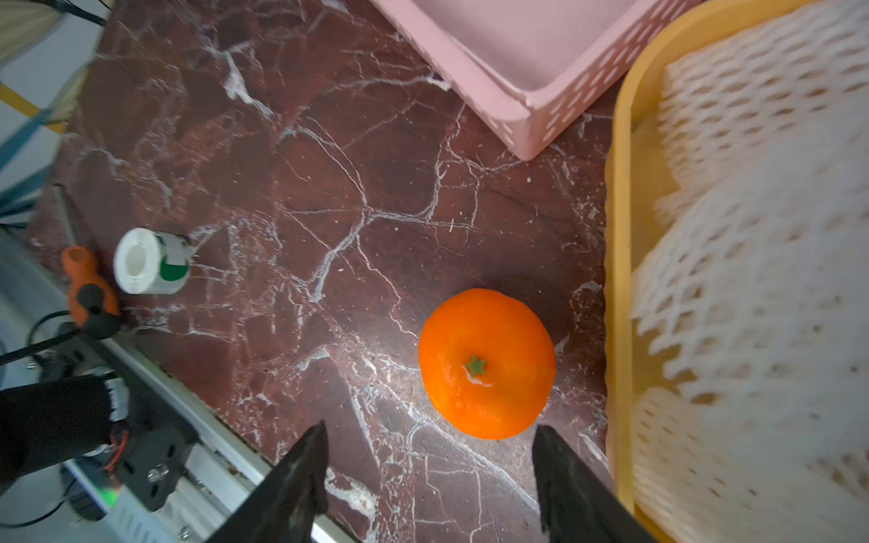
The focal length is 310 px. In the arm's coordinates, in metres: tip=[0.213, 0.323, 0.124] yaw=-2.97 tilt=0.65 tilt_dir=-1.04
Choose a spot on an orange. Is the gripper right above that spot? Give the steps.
Orange: pixel (487, 351)
Going straight down, the gripper lands at: (459, 392)
Error right in the image ≈ 0.015 m
Error up in the image ≈ 0.020 m
Image right, in the arm's axes = (cos(yaw), sin(yaw)) = (cos(-2.97), sin(-2.97)) = (-0.985, -0.171)
Image up, in the arm's axes = (-sin(yaw), cos(yaw)) = (0.171, -0.985)
Move = error right · image right + error up · image up = 0.015 · (-0.985, -0.171) + 0.020 · (0.171, -0.985) = (-0.011, -0.022) m
Target = tip + move = (0.213, 0.323) + (-0.011, -0.022) = (0.202, 0.301) m
Length of the move = √((-0.011)² + (-0.022)²) = 0.025 m
Lined up (within 0.02 m)? 0.025 ≥ 0.02, so no
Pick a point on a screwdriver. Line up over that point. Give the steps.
Screwdriver: pixel (92, 298)
Going straight down, the gripper lands at: (459, 392)
Error right in the image ≈ -0.346 m
Error up in the image ≈ 0.047 m
Image right, in the arm's axes = (cos(yaw), sin(yaw)) = (cos(-2.97), sin(-2.97)) = (-0.985, -0.171)
Image up, in the arm's axes = (-sin(yaw), cos(yaw)) = (0.171, -0.985)
Move = error right · image right + error up · image up = -0.346 · (-0.985, -0.171) + 0.047 · (0.171, -0.985) = (0.349, 0.013) m
Target = tip + move = (0.213, 0.323) + (0.349, 0.013) = (0.562, 0.336) m
Length of the move = √(0.349² + 0.013²) = 0.349 m
Lined up before the move (within 0.02 m)? 0.349 ≥ 0.02, so no
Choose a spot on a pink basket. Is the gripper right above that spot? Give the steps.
Pink basket: pixel (529, 59)
Going straight down, the gripper lands at: (459, 392)
Error right in the image ≈ 0.043 m
Error up in the image ≈ 0.197 m
Image right, in the arm's axes = (cos(yaw), sin(yaw)) = (cos(-2.97), sin(-2.97)) = (-0.985, -0.171)
Image up, in the arm's axes = (-sin(yaw), cos(yaw)) = (0.171, -0.985)
Move = error right · image right + error up · image up = 0.043 · (-0.985, -0.171) + 0.197 · (0.171, -0.985) = (-0.009, -0.201) m
Target = tip + move = (0.213, 0.323) + (-0.009, -0.201) = (0.204, 0.122) m
Length of the move = √((-0.009)² + (-0.201)²) = 0.201 m
Lined up (within 0.02 m)? 0.201 ≥ 0.02, so no
